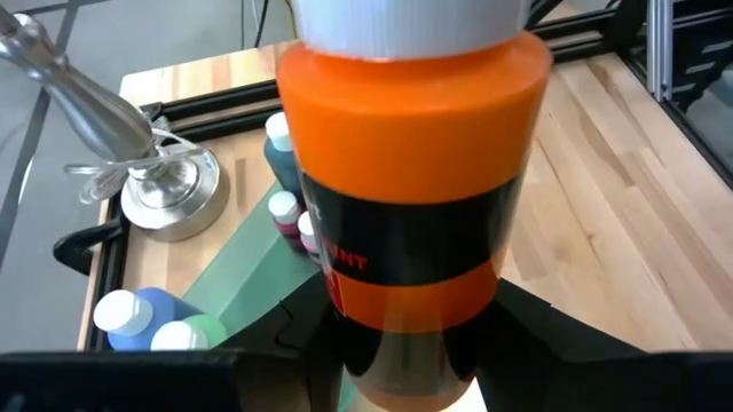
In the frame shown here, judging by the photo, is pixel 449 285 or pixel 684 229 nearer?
pixel 449 285

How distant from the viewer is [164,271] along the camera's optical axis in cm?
44.0

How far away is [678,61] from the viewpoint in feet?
1.883

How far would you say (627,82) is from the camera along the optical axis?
0.526 metres

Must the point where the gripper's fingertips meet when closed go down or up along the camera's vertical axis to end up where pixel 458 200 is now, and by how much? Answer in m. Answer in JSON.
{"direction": "up", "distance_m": 0.020}

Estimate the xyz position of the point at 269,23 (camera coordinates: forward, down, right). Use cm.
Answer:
(195.5, -98.9, -53.0)

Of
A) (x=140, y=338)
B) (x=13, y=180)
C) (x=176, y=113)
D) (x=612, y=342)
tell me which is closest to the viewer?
(x=612, y=342)

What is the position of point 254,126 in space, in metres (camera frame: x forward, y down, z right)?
(0.535, -0.120, -0.166)

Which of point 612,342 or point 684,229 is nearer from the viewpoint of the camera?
point 612,342

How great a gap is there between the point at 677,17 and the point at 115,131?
0.757 metres

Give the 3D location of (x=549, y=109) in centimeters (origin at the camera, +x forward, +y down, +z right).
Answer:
(51.3, -14.0, 25.0)

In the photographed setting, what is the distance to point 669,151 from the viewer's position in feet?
1.525

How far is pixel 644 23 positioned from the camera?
0.524m

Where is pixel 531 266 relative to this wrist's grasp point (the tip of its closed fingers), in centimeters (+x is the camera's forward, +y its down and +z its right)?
(29.9, 4.3, 16.9)

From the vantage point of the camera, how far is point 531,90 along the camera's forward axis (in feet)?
0.155

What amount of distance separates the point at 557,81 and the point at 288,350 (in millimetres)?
596

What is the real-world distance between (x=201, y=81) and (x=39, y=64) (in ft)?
1.037

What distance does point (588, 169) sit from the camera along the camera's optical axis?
0.462 meters

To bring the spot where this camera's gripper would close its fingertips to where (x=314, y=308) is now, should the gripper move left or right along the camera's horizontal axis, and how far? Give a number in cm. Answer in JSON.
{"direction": "left", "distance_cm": 2.1}

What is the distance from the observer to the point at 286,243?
44.4 cm

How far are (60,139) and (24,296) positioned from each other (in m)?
0.757

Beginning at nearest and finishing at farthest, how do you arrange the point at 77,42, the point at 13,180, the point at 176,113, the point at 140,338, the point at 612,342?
the point at 612,342 < the point at 140,338 < the point at 176,113 < the point at 13,180 < the point at 77,42

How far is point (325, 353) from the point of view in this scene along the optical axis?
7.2cm

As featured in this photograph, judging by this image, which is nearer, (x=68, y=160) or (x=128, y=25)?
(x=68, y=160)

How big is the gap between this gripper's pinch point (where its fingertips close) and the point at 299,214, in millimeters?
265

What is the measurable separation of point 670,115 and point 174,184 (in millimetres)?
647

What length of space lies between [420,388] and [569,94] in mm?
558
